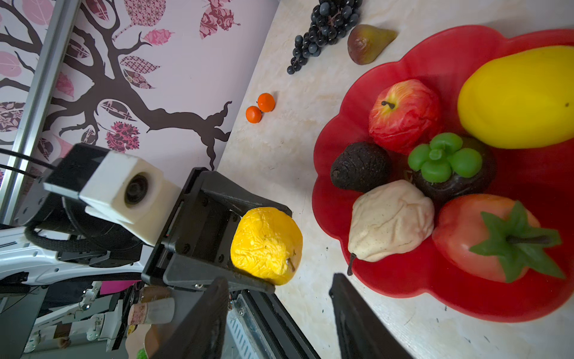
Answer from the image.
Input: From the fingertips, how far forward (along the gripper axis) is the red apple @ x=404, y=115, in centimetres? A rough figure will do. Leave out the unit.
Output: 14
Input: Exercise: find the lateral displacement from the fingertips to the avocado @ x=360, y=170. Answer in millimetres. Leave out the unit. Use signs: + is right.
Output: +88
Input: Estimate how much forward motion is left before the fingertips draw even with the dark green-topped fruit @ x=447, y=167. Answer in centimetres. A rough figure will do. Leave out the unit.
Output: 9
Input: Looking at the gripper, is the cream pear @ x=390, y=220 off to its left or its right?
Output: right
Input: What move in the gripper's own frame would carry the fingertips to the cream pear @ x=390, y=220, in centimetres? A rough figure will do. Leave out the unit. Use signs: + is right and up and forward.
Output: [+10, -3, +9]
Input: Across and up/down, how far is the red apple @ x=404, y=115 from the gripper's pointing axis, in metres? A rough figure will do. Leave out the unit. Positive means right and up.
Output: [+0.12, +0.05]
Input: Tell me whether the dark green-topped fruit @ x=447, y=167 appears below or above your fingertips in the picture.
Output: Above.
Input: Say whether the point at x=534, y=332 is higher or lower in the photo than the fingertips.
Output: Lower.
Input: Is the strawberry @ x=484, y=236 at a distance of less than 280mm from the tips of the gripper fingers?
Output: Yes.
